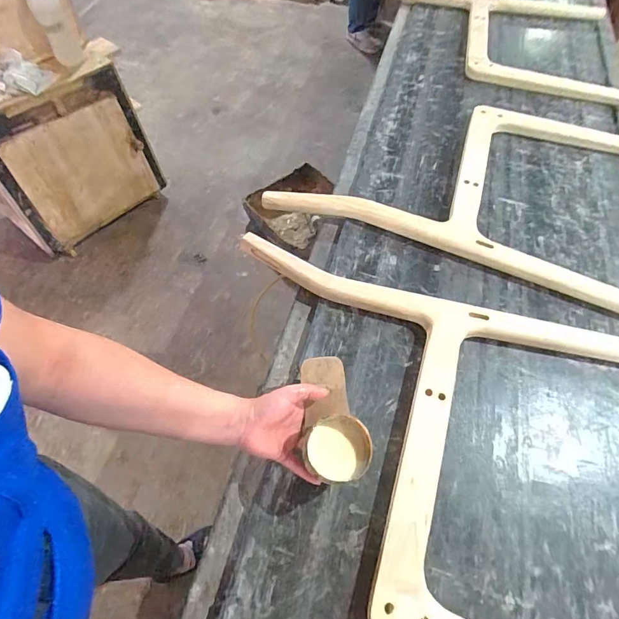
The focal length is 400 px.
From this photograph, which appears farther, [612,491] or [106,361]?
[612,491]

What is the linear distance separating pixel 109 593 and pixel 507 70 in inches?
69.80

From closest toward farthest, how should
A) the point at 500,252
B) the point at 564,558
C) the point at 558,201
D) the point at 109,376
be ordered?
the point at 109,376, the point at 564,558, the point at 500,252, the point at 558,201

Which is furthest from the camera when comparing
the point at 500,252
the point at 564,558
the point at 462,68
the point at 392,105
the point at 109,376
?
the point at 462,68

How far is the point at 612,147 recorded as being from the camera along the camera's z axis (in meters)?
0.951

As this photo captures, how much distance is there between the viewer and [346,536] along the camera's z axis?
511mm

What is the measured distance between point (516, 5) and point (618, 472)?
1.521 m

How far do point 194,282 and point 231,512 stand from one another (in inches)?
44.33

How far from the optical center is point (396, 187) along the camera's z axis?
2.809 feet

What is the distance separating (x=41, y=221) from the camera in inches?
52.81

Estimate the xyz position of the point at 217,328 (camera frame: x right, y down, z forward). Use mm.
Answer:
(-328, 68, 1421)

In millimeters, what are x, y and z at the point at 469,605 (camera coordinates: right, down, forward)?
(193, 357, 472)

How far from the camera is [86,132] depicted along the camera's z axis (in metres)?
1.271

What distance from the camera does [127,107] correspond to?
52.59 inches

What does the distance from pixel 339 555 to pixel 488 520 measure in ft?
0.670

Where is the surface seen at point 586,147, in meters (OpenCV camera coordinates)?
(0.678, -0.397, 0.958)

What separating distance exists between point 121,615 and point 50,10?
1.575m

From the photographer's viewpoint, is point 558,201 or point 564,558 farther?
point 558,201

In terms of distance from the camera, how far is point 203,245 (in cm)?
164.6

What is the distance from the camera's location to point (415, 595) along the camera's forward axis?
0.450 metres

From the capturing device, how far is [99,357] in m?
0.396

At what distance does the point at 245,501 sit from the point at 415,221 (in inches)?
22.70

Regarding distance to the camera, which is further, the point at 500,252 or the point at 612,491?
the point at 500,252
